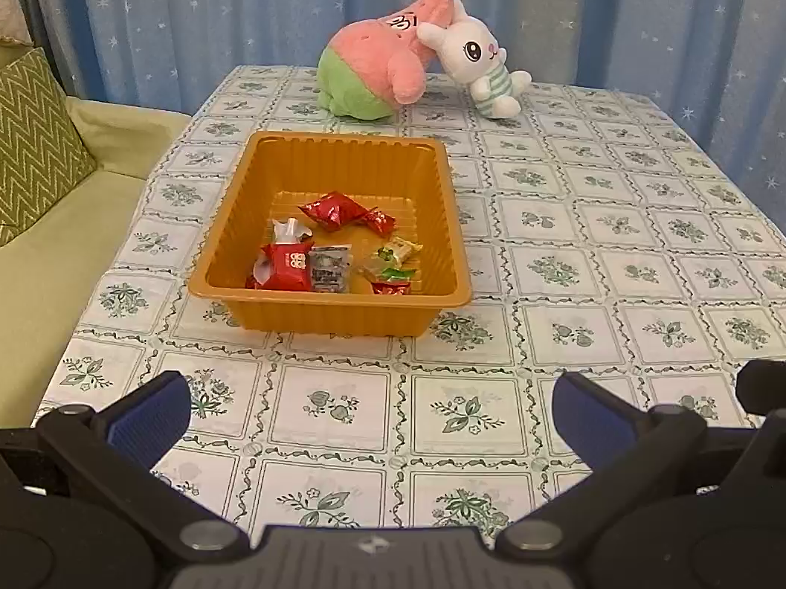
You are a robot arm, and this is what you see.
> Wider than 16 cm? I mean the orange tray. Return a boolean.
true
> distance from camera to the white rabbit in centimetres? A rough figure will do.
about 75 cm
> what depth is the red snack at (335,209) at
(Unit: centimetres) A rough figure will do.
about 56 cm
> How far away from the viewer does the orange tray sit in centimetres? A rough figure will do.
about 62 cm
